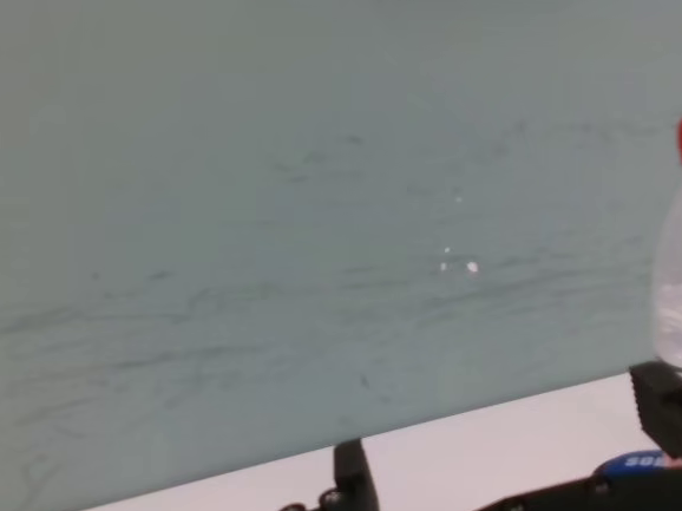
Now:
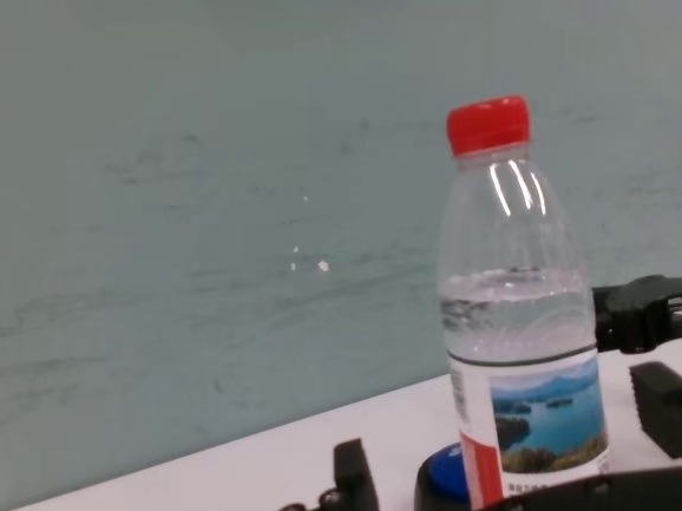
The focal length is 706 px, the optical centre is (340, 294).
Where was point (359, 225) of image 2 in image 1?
[509, 228]
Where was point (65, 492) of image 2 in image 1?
[217, 474]
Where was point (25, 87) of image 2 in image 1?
[204, 86]
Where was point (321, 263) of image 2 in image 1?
[470, 264]
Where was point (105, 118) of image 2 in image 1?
[274, 116]
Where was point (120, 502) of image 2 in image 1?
[273, 487]
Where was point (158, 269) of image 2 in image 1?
[313, 264]
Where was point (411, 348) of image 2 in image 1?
[553, 355]
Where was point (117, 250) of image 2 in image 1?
[277, 244]
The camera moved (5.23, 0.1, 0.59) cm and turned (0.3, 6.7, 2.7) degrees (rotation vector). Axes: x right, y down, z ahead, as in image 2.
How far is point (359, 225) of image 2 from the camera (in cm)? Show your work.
In image 1: (509, 228)
Lens distortion: small
With the camera's turn undone = (509, 228) rotated by (-0.3, -6.7, -2.7) degrees = (421, 227)
Disparity in x = 421 - 359 = 62 px
Pixels from centre = 421 - 340 = 81 px
Depth = (focal length × move right - pixels from centre × move ahead) / disparity = (706 × 5.23 - 81 × 0.59) / 62 = (3692.38 - 47.79) / 62 = 3644.59 / 62 = 58.8 cm
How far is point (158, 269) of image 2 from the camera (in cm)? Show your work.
In image 1: (313, 264)
Lens distortion: small
With the camera's turn undone = (313, 264) rotated by (-0.3, -6.7, -2.7) degrees = (228, 271)
Disparity in x = 228 - 158 = 70 px
Pixels from centre = 228 - 340 = -112 px
Depth = (focal length × move right - pixels from centre × move ahead) / disparity = (706 × 5.23 - (-112) × 0.59) / 70 = (3692.38 - (-66.08)) / 70 = 3758.46 / 70 = 53.7 cm
